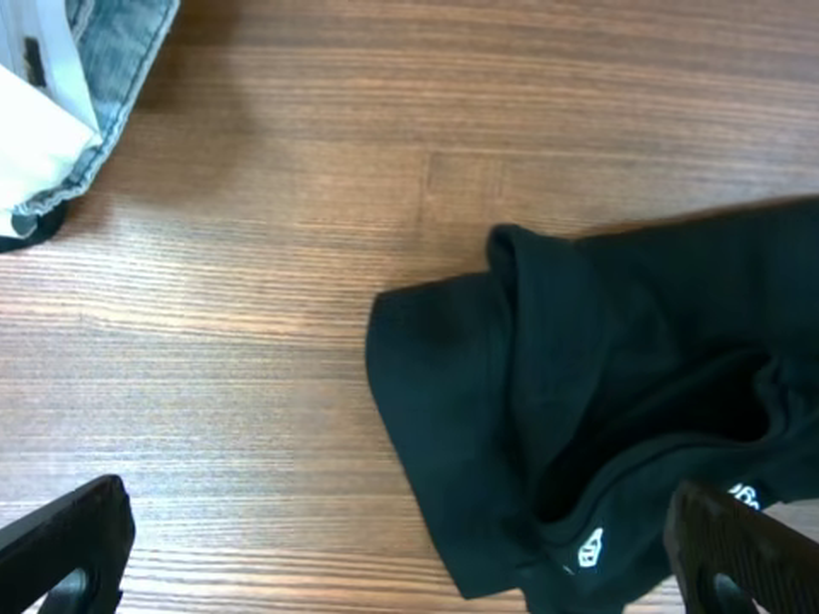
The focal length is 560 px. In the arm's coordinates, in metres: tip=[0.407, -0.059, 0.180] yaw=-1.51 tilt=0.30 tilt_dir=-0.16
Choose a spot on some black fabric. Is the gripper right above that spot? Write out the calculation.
Black fabric: at (712, 350)
Where the gripper would land: (376, 315)
Gap right in the picture: about 0.179 m
Gap up in the picture: about -0.018 m
Picture right, in the arm's axes = (cos(yaw), sin(yaw)) = (cos(-1.51), sin(-1.51)) = (0.061, -0.998)
Picture up, in the arm's axes = (-sin(yaw), cos(yaw)) = (0.998, 0.061)
Move = gap right * picture right + gap up * picture up = 0.179 * (0.061, -0.998) + (-0.018) * (0.998, 0.061) = (-0.007, -0.180) m
Goal = tip + move = (0.407, -0.059) + (-0.007, -0.180) = (0.400, -0.239) m
Length of the move = sqrt((-0.007)^2 + (-0.180)^2) = 0.180 m
Lined up (within 0.02 m)? 0.180 >= 0.02, so no
